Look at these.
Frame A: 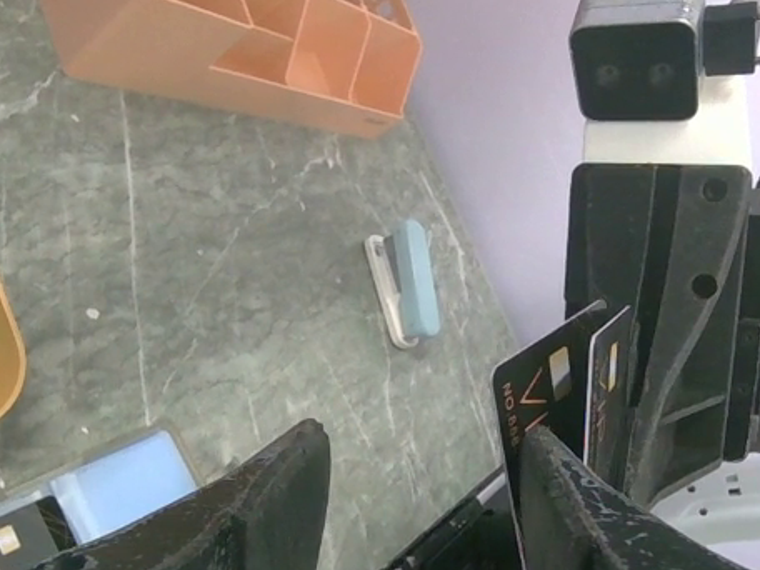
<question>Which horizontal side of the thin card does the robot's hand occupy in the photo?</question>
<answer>Left.</answer>
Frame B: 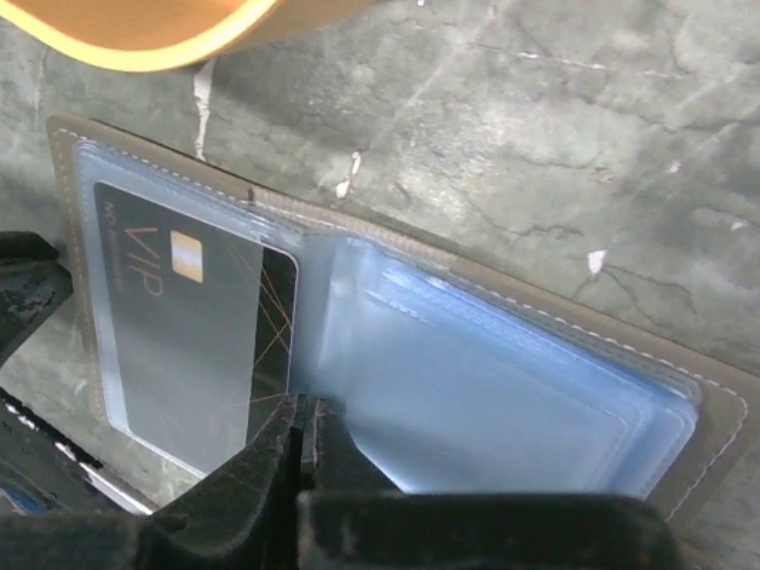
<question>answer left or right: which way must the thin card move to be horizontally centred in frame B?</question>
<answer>Right.</answer>
